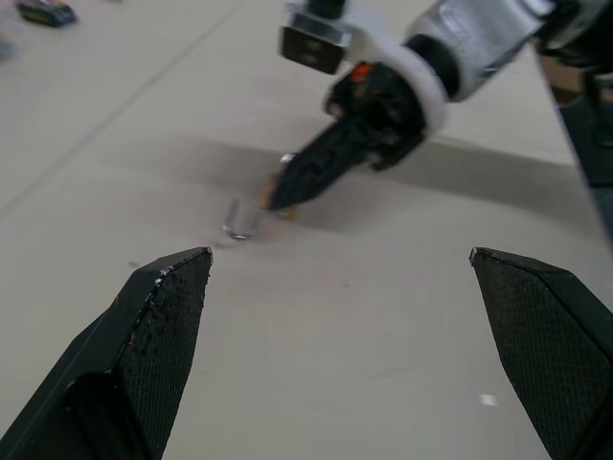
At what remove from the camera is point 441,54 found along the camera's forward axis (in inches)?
8.14

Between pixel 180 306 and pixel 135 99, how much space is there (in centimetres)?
29.7

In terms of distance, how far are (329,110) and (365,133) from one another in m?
0.036

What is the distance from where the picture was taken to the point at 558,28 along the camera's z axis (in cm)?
22.6

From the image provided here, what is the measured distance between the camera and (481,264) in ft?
0.319

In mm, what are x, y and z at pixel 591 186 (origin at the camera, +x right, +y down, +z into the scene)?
(229, -37, 301)

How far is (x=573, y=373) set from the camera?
6.4 cm

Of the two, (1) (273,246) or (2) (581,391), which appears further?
(1) (273,246)

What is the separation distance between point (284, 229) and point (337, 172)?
0.047 m

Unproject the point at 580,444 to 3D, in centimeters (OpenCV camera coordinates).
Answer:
(4.5, 3.5, 6.2)

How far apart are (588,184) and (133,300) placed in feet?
1.161

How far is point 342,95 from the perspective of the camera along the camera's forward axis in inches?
8.77

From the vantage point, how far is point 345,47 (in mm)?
191

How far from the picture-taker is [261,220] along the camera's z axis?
0.766ft

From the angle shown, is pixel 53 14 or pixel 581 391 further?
pixel 53 14

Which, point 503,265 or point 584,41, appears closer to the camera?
point 503,265

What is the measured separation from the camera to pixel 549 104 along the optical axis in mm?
386

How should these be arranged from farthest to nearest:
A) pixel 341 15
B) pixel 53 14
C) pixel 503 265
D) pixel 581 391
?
pixel 53 14 > pixel 341 15 > pixel 503 265 > pixel 581 391

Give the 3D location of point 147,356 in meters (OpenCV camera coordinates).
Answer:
(-0.027, 0.021, 0.065)

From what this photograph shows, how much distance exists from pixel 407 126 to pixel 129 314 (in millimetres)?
183

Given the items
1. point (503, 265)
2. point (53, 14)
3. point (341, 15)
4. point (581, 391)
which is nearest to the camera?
point (581, 391)

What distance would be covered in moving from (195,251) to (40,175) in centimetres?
21.9

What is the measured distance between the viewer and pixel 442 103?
0.205 m
